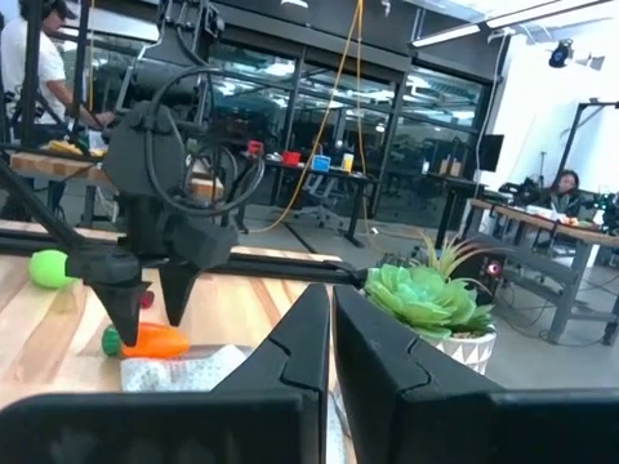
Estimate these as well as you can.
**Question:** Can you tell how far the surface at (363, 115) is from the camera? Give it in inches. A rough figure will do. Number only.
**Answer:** 184

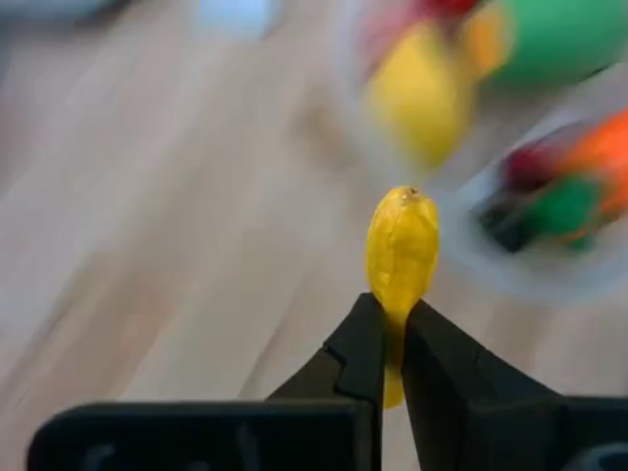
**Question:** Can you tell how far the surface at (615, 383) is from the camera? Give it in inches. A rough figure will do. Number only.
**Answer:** 9

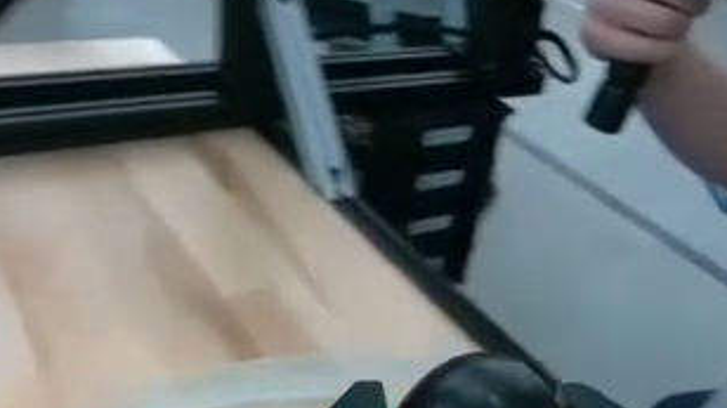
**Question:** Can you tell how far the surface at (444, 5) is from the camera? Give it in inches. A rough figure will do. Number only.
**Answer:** 27

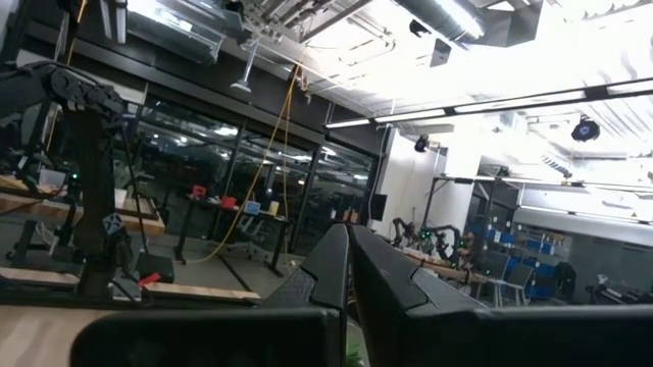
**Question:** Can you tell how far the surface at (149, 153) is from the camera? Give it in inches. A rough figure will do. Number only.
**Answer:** 160

